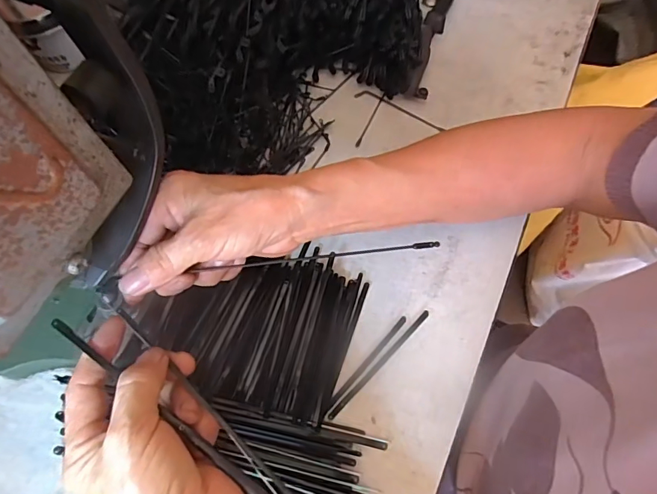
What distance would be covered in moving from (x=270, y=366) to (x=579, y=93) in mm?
491

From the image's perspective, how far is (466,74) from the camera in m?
0.408

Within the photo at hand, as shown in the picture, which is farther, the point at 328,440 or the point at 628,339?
the point at 328,440

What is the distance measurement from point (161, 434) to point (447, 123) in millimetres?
319

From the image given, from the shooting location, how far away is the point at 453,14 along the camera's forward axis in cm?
43.8

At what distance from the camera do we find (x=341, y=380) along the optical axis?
310mm

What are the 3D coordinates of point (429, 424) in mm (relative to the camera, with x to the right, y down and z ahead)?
(67, 117, 301)

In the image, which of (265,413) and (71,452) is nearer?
(71,452)

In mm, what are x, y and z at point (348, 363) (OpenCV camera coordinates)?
(14, 80, 314)

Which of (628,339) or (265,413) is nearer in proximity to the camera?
(628,339)

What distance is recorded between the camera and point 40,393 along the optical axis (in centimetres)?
31.4

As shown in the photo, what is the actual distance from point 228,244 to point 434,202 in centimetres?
12.9

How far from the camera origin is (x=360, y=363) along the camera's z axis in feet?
1.029

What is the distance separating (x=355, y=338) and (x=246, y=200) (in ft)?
0.428

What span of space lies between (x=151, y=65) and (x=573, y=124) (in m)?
0.315

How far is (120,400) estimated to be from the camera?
0.212 metres

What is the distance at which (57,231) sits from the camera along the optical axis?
0.561 feet

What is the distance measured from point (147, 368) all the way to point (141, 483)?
0.054 m

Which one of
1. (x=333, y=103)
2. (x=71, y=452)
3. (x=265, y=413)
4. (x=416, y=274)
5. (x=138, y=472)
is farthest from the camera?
(x=333, y=103)

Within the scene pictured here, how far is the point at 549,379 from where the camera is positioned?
247 millimetres

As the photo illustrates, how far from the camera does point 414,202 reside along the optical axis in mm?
281

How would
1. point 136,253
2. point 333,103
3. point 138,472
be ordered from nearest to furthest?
point 138,472 → point 136,253 → point 333,103

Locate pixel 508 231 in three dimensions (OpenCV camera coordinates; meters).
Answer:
(0.136, -0.012, 0.345)
